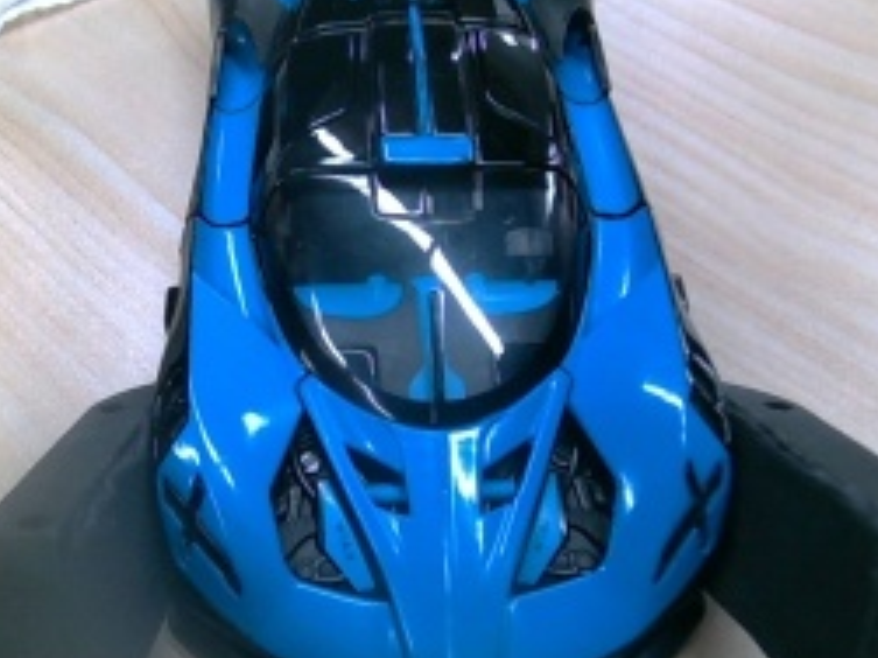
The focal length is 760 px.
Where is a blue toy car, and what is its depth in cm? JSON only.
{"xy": [442, 432], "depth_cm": 7.7}
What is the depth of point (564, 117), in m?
0.095
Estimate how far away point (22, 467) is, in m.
0.111
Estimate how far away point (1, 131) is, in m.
0.147
